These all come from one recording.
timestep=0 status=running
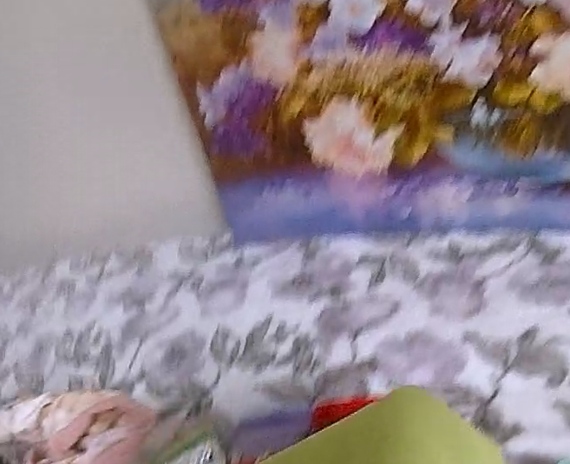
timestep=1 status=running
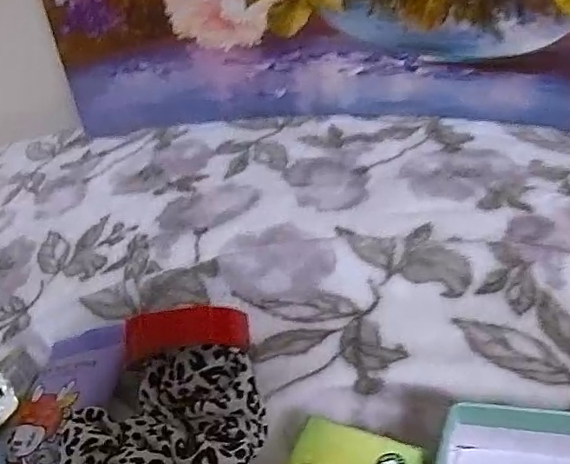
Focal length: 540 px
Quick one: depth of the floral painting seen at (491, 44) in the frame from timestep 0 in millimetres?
378

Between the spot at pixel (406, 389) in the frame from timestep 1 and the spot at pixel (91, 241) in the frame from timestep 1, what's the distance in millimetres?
229

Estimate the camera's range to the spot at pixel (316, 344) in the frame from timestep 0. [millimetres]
390

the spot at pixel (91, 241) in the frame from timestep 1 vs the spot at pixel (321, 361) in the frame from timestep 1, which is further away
spot at pixel (91, 241) in the frame from timestep 1

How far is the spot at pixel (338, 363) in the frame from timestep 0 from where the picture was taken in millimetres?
362

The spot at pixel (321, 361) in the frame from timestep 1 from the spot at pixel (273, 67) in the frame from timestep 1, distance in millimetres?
241

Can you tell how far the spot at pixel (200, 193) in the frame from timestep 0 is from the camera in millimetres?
624

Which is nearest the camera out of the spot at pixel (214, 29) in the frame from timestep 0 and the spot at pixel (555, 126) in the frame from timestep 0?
spot at pixel (555, 126) in the frame from timestep 0

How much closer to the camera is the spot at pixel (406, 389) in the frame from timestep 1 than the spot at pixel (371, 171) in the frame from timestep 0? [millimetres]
258

